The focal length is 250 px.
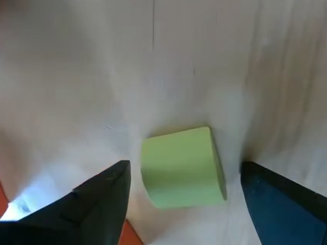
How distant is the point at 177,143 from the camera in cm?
9.4

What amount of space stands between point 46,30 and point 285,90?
8.5 centimetres

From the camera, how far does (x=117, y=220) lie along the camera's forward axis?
0.281 ft

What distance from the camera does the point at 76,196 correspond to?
7.1cm

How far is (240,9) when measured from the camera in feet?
0.24

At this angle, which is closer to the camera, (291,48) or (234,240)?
(291,48)

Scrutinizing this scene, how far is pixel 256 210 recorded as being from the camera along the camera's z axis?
0.301ft

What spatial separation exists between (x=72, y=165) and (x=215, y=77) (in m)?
0.08

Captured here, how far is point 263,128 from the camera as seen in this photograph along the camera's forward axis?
0.311 feet

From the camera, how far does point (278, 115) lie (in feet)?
0.30

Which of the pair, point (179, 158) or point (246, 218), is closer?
point (179, 158)

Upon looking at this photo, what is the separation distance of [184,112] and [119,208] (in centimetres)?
4.2

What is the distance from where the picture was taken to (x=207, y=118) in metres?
0.10

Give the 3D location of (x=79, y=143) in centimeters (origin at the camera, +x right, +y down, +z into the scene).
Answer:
(-3.7, 0.9, 11.2)

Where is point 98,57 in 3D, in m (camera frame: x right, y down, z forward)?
(-0.023, -0.023, 0.089)

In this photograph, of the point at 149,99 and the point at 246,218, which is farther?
the point at 246,218

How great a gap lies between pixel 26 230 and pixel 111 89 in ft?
0.21

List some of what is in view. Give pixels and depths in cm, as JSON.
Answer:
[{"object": "green block", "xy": [181, 166], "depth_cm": 9.0}]
